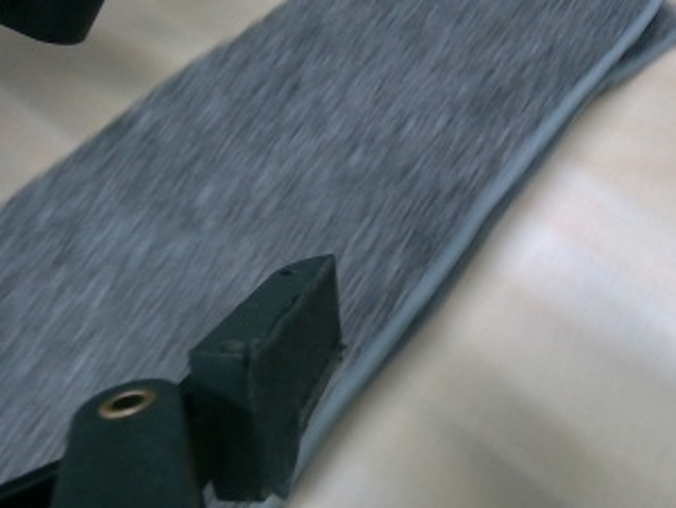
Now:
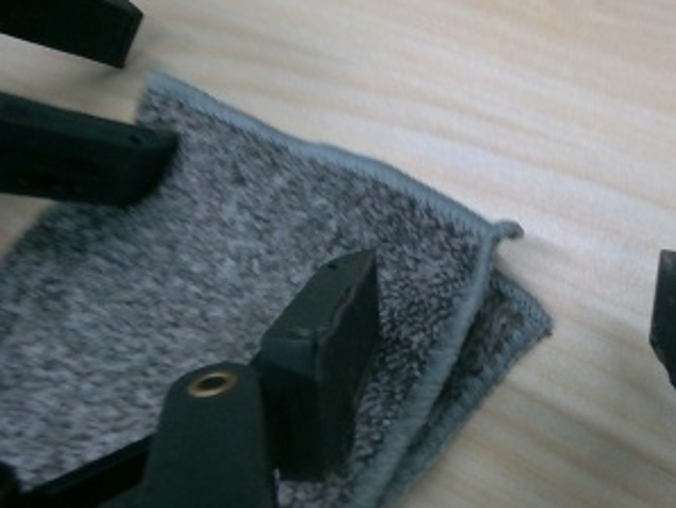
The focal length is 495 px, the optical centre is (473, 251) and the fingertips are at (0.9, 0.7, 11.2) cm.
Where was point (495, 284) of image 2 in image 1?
[664, 4]
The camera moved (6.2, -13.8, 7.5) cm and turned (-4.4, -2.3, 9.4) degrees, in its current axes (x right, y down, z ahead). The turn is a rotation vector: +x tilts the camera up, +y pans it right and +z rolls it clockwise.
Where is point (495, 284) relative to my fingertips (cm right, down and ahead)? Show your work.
Match in image 1: (664, 4)
Lens distortion: small
With the camera's turn undone = (664, 4) rotated by (4.4, 2.3, -9.4) degrees = (647, -82)
Parallax in y = -82 - 284 = -366 px
Pixels from centre = -82 - 251 = -333 px
Depth = (focal length * move down - pixels from centre * move ahead) / parallax = (495 * (-13.8) - (-333) * 7.5) / (-366) = (-6831 - (-2497.5)) / (-366) = -4333.5 / (-366) = 11.8 cm
Right of the camera = (x - centre x) * depth / focal length = (495 - 473) * 11.8 / 495 = 0.5 cm
Down from the camera = (y - centre y) * depth / focal length = (284 - 251) * 11.8 / 495 = 0.8 cm
From the fingertips = (right, down, depth) - fingertips = (0.5, 0.8, 11.8) - (0.9, 0.7, 11.2) = (-0.4, 0.1, 0.6) cm
Is that point where the fingertips would close? yes
